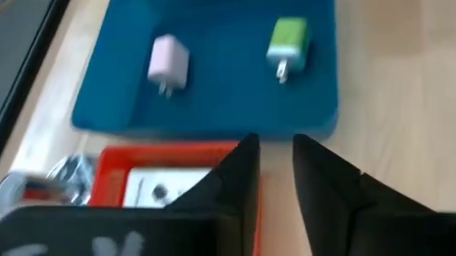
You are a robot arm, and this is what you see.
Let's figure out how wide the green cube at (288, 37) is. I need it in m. roughly 0.034 metres
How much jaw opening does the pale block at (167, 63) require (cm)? Around 4.3 centimetres across.
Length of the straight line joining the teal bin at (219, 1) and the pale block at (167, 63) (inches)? I get 4.2 inches.
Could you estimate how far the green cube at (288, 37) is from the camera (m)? Estimated at 0.270 metres.
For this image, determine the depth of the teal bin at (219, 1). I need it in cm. The depth is 35.5 centimetres.
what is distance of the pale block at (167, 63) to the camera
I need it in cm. Depth: 30.5 centimetres.
